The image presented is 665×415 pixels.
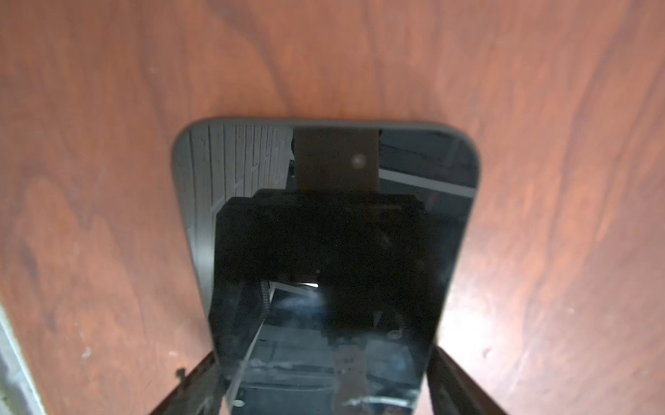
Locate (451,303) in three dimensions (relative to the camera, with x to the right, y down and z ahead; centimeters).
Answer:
(4.0, 3.1, 8.5)

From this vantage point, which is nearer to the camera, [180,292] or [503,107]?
[503,107]

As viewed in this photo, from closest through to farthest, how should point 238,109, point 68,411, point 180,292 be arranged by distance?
point 238,109 → point 180,292 → point 68,411

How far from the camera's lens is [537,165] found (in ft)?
0.227

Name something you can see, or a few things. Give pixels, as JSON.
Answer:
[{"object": "flat-lying phone", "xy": [323, 235]}]

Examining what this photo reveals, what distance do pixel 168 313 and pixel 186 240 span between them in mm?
32

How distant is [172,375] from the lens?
0.100m

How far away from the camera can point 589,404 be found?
108 mm

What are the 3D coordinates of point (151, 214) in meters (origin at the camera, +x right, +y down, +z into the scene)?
(-0.054, 0.002, 0.073)

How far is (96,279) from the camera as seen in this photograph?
8.2 cm

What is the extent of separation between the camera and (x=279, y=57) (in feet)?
0.192

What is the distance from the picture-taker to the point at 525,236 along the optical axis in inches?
3.04

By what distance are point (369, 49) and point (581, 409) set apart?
16.3cm

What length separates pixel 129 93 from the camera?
6.1 cm

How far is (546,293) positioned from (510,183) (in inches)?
1.73

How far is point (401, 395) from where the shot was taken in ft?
0.274

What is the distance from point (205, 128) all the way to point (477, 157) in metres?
0.071
